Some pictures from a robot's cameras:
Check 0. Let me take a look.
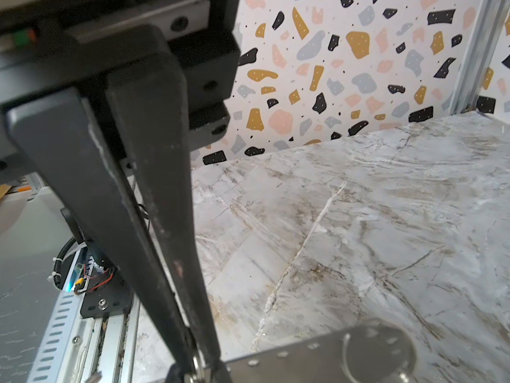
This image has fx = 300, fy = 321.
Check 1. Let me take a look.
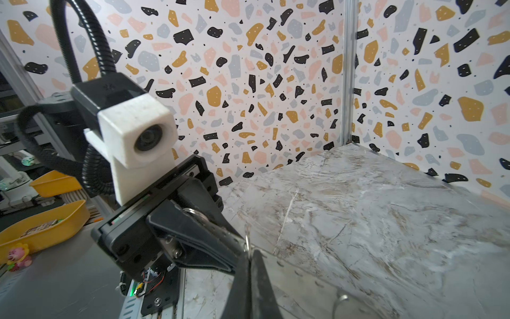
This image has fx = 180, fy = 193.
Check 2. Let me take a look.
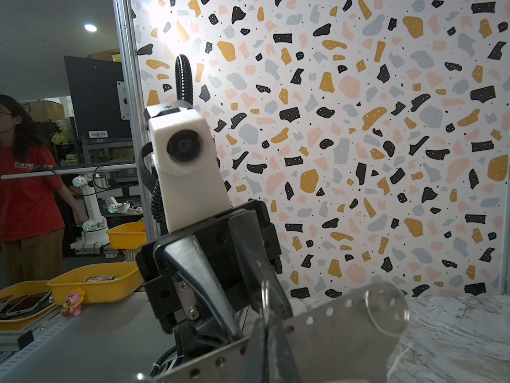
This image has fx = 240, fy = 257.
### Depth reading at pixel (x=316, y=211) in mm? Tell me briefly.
The depth of pixel (x=316, y=211) is 700 millimetres.

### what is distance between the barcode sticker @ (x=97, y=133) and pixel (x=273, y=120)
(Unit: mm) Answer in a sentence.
The distance separating the barcode sticker @ (x=97, y=133) and pixel (x=273, y=120) is roughly 589 millimetres.

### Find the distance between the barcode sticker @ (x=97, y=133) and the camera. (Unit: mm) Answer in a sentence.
Measured from the camera, the barcode sticker @ (x=97, y=133) is 824 millimetres away.

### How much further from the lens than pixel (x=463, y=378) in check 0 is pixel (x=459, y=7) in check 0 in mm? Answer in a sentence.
From the viewpoint, pixel (x=459, y=7) in check 0 is farther than pixel (x=463, y=378) in check 0 by approximately 388 millimetres.

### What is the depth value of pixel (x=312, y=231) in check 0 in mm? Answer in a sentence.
In camera coordinates, pixel (x=312, y=231) in check 0 has a depth of 480 millimetres.

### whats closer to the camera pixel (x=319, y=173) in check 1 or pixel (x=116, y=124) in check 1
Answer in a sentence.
Between pixel (x=319, y=173) in check 1 and pixel (x=116, y=124) in check 1, the lens is nearest to pixel (x=116, y=124) in check 1.

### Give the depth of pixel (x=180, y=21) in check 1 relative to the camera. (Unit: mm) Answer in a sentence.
Pixel (x=180, y=21) in check 1 has a depth from the camera of 544 millimetres.

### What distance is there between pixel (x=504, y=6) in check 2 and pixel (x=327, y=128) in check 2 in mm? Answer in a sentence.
A straight line from pixel (x=504, y=6) in check 2 to pixel (x=327, y=128) in check 2 would be 495 millimetres long.

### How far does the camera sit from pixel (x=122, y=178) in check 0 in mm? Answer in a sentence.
From the lens, pixel (x=122, y=178) in check 0 is about 72 millimetres away.

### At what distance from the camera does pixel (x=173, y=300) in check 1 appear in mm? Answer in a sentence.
Pixel (x=173, y=300) in check 1 lies at roughly 355 millimetres from the camera.

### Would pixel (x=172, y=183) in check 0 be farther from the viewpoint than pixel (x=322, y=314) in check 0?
No.

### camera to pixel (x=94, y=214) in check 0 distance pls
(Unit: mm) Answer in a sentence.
In camera coordinates, pixel (x=94, y=214) in check 0 has a depth of 68 millimetres.

